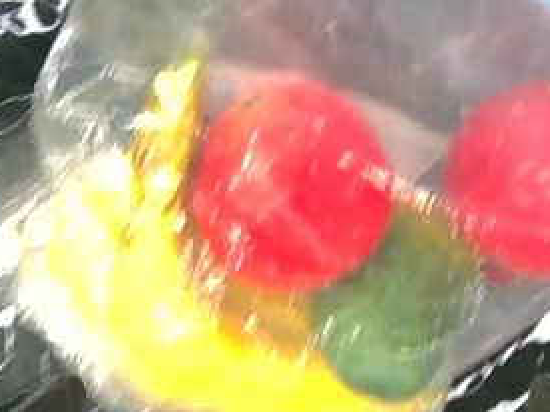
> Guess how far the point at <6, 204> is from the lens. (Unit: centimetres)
The depth is 40.9 centimetres.
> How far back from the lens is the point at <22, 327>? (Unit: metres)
Roughly 0.398 metres from the viewpoint.
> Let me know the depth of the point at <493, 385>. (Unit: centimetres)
Roughly 39.6 centimetres from the viewpoint.
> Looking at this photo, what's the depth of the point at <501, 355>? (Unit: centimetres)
Estimated at 39.8 centimetres.
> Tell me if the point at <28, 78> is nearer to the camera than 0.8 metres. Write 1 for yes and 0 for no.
1
